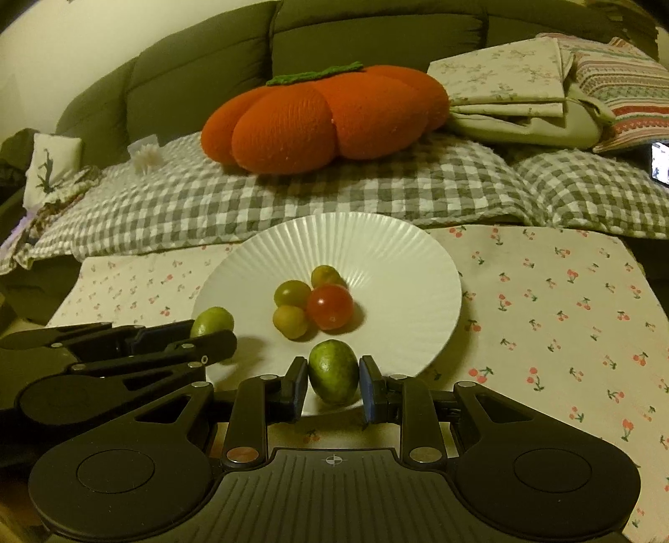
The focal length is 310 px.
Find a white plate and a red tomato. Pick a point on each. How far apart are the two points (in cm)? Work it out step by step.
White plate: pixel (402, 280), depth: about 25.4 cm
Red tomato: pixel (330, 302), depth: about 23.3 cm
Offset across the image: about 6.1 cm
Depth offset = 25.4 - 23.3 = 2.1 cm
Distance = sqrt(offset across the image^2 + depth offset^2) = sqrt(6.1^2 + 2.1^2) = 6.5 cm
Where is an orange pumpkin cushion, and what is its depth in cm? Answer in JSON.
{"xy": [358, 114], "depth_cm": 30.0}
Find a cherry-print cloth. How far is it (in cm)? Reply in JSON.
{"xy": [563, 327], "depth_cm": 20.7}
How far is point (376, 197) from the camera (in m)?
0.34
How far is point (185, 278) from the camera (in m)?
0.34
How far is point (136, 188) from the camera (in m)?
0.45
